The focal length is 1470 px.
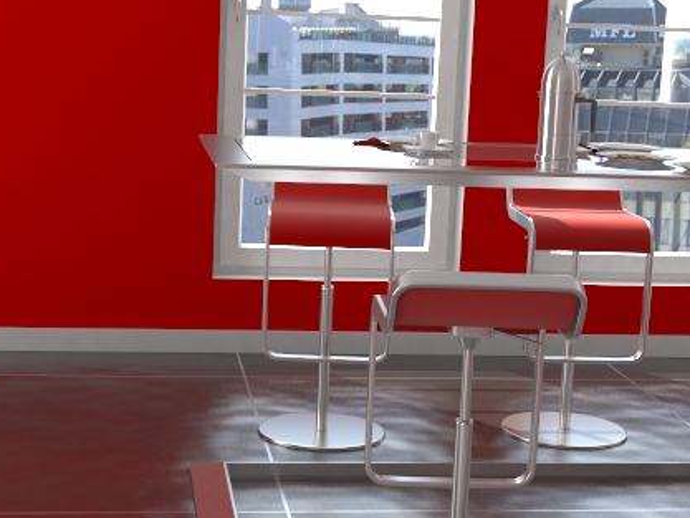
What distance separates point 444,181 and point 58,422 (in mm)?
1843

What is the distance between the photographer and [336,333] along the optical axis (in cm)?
593

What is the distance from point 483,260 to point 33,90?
6.27 ft

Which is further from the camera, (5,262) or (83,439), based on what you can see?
(5,262)

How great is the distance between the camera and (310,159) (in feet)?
11.8

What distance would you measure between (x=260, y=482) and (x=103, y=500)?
48 centimetres

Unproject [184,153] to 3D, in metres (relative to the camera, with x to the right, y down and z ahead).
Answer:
(-0.63, -0.41, 5.73)

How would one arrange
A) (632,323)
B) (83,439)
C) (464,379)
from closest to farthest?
1. (464,379)
2. (83,439)
3. (632,323)

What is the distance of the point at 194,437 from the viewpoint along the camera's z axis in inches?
185

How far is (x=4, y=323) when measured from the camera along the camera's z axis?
5739 millimetres

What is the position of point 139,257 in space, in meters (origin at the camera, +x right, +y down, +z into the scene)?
(-0.81, -0.01, 5.78)

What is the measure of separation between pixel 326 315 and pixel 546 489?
2.99ft

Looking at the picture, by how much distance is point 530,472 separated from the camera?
342cm

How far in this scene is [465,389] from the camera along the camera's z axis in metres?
3.21

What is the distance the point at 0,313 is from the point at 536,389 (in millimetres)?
2954

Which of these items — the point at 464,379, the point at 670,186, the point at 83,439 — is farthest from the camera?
the point at 83,439

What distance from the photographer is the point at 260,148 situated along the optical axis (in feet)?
12.7

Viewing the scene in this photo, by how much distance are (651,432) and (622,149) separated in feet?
4.12

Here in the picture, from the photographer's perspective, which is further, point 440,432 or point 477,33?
point 477,33

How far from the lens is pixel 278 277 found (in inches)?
233

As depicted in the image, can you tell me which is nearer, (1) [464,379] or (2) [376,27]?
(1) [464,379]

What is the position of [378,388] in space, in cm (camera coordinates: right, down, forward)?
(12, 48, 543)

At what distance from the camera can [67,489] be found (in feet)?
13.6
